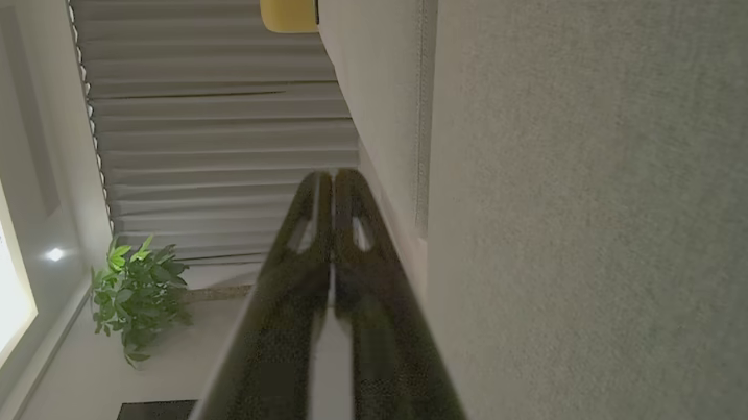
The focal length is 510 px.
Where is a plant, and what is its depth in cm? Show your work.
Location: (140, 288)
Opposite edges: (96, 331), (181, 262)
Size in the image = sqrt((181 - 96)**2 + (331 - 262)**2) = 109 px
Actual size ~ 72.3 cm
Distance = focal length * actual size / size in the image = 510 * 72.3 / 109 = 338.3 cm
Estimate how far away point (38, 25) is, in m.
3.683
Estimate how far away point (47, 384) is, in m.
3.277
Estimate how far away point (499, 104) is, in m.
0.262
